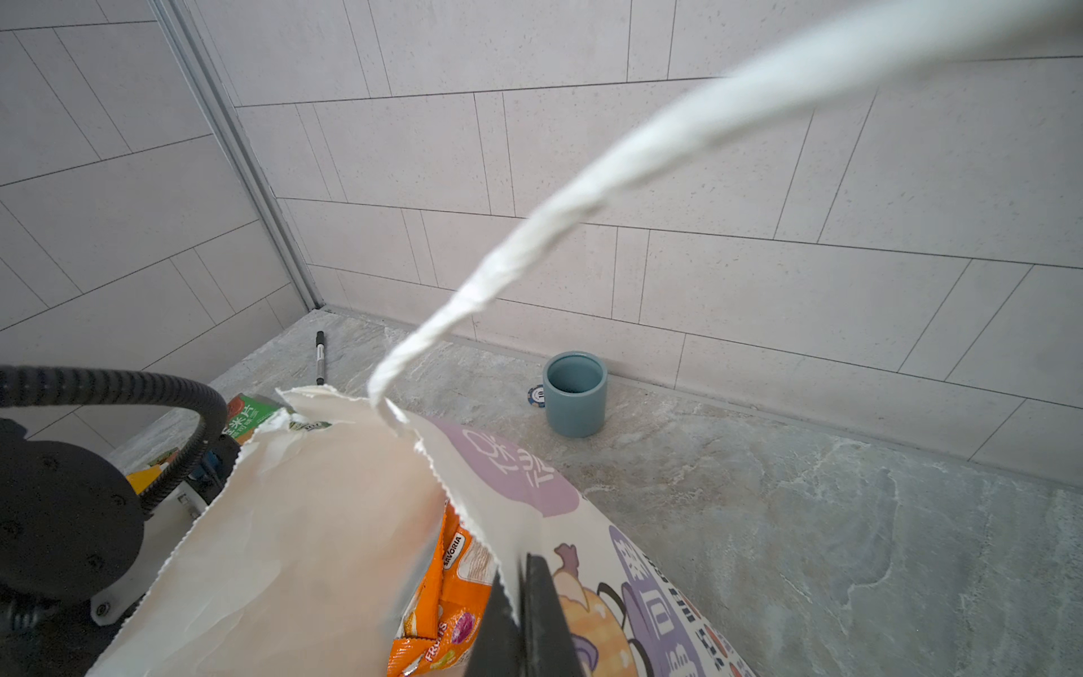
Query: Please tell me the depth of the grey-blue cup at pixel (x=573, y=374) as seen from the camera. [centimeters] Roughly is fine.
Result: It's roughly 48 centimeters from the lens.
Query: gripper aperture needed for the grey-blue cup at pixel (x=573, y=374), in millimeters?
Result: Around 70 millimeters across.
